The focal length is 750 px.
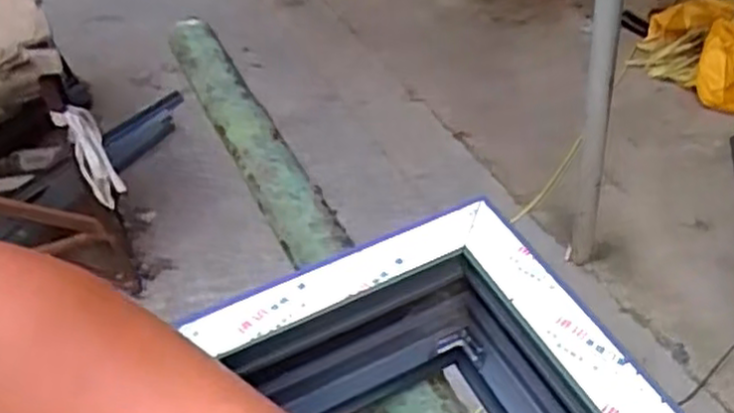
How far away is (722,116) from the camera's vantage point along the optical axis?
2.142m

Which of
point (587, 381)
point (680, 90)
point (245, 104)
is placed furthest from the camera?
point (680, 90)

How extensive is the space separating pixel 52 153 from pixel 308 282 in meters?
2.167

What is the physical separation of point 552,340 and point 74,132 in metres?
1.513

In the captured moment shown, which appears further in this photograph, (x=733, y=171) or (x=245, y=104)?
(x=733, y=171)

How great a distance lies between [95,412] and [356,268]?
0.555 feet

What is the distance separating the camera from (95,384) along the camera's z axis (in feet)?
1.149

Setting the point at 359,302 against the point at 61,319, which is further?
the point at 359,302

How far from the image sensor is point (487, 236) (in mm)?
471

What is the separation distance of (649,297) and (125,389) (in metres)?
1.584

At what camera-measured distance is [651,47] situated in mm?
2421

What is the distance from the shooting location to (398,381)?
1.591 feet

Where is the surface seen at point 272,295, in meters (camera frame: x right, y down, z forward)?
(-0.053, 0.051, 0.448)

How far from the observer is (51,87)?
5.591 ft

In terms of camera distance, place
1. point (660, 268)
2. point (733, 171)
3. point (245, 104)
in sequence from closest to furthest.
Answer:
point (245, 104) < point (660, 268) < point (733, 171)

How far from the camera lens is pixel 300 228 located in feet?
2.002

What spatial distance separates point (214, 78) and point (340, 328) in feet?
1.426

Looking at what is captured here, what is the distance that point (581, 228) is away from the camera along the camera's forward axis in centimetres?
183.6

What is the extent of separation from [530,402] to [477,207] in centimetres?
12.8

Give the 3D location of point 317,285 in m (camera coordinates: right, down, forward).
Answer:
(-0.028, 0.047, 0.460)

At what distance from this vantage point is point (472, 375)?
1.602 feet

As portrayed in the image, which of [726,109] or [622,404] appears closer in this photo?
[622,404]

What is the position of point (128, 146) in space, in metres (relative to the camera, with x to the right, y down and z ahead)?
(-0.663, -0.172, 2.257)
